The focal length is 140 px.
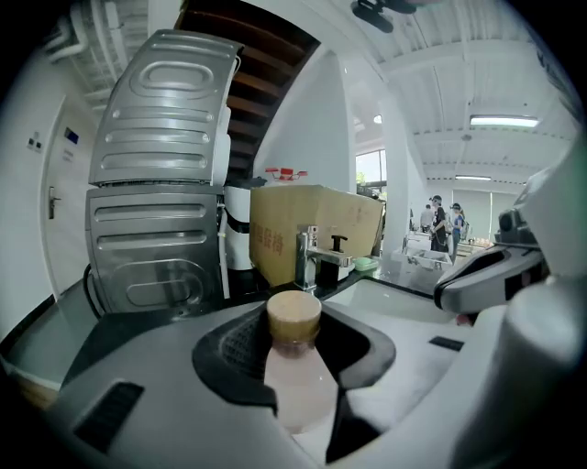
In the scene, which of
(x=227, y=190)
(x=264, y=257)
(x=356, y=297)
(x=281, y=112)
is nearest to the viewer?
(x=356, y=297)

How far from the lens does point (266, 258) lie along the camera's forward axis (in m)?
0.64

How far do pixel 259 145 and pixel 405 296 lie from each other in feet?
6.92

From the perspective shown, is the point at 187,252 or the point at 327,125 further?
the point at 327,125

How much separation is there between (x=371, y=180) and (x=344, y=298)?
11.129 ft

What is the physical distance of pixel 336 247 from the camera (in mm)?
416

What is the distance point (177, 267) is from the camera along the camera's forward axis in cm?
40.7

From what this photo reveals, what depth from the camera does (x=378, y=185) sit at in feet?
9.08

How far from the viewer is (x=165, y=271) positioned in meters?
0.38

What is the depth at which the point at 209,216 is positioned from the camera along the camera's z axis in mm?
463

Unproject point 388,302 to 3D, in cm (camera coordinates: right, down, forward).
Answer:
(25.7, 18.5, 30.8)

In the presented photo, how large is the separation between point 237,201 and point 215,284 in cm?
82.1

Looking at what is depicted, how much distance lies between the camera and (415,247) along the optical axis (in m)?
1.08

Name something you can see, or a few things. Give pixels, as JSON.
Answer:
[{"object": "small pale bottle", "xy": [299, 379]}]

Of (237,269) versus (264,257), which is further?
(237,269)

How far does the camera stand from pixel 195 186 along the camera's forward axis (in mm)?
415

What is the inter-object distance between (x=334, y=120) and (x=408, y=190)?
3.462 feet

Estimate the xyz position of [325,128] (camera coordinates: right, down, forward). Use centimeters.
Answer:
(26.9, -87.9, 97.6)
